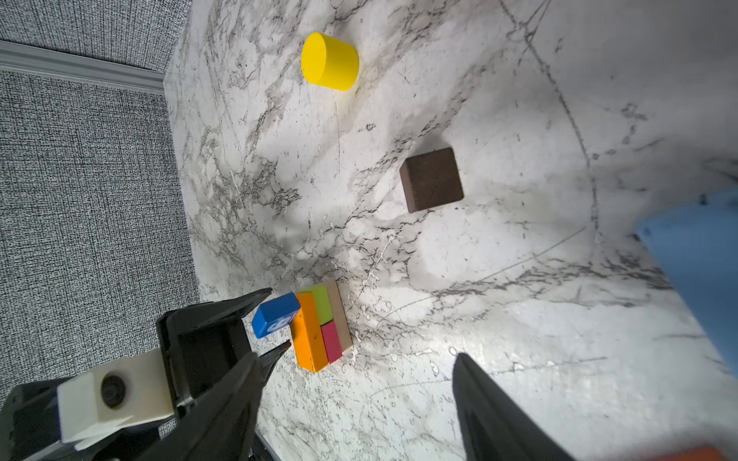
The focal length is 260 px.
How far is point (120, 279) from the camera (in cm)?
62.1
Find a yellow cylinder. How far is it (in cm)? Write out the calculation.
Location: (329, 56)
Endpoints: (301, 54), (358, 69)
Apparent size = sqrt((358 - 301)**2 + (69 - 54)**2) = 59 px
Physical size ~ 4.1 cm
Depth = focal length * physical size / apparent size = 260 * 4.1 / 59 = 18.1 cm
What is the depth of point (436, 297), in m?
0.17
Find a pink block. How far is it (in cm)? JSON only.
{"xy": [329, 330], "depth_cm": 22.4}
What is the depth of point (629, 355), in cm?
10.8
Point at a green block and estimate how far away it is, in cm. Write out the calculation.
Location: (319, 290)
Endpoints: (310, 286), (332, 319)
Apparent size = sqrt((332 - 310)**2 + (319 - 286)**2) = 40 px
Physical size ~ 3.4 cm
Depth = focal length * physical size / apparent size = 260 * 3.4 / 40 = 22.1 cm
